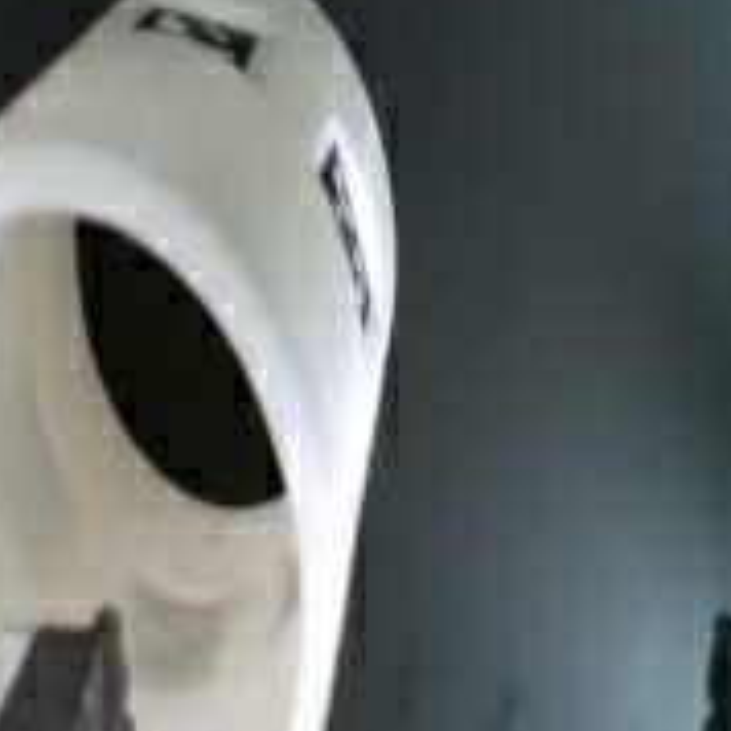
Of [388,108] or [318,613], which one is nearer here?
[318,613]

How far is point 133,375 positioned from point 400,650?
88 mm

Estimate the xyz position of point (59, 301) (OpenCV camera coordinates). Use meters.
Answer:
(-0.076, -0.009, 0.163)

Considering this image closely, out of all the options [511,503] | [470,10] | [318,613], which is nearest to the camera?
[318,613]

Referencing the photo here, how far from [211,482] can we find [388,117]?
7.6 centimetres

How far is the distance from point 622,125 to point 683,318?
3.6cm

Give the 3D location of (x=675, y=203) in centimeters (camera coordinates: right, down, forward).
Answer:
(8.3, -2.5, 17.3)

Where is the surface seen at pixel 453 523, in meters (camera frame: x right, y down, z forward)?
(0.025, 0.026, 0.187)

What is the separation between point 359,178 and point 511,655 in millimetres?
102

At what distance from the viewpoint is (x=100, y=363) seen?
0.584 ft

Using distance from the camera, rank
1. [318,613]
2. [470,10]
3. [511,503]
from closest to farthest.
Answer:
[318,613]
[470,10]
[511,503]

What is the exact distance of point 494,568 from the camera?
0.623 feet

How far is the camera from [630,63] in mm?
167

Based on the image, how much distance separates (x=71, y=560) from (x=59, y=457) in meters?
0.02

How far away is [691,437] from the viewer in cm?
18.4

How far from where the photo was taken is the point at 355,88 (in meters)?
0.16

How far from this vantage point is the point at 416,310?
0.581 feet

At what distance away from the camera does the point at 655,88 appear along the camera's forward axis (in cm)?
16.8

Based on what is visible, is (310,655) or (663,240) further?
(663,240)

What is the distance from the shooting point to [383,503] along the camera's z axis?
186 millimetres

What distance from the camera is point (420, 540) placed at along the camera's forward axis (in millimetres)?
188

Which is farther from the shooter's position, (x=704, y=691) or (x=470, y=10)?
(x=704, y=691)

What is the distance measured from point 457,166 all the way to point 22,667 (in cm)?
12.5
